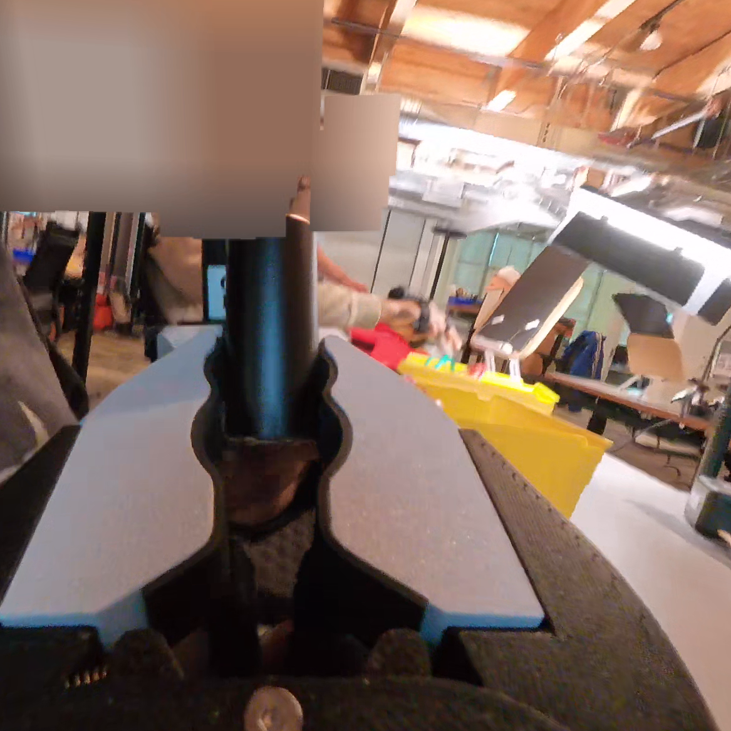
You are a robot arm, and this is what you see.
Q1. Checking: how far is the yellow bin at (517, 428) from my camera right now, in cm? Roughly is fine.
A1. Approximately 53 centimetres.

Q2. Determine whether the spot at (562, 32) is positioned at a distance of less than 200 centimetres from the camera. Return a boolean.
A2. false

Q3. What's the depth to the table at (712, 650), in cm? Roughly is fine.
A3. Close to 42 centimetres.

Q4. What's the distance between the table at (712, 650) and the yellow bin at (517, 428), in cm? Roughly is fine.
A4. Straight line: 21 centimetres.

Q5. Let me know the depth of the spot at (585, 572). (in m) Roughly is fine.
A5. Roughly 0.08 metres from the viewpoint.

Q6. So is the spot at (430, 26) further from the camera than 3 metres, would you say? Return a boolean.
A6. true

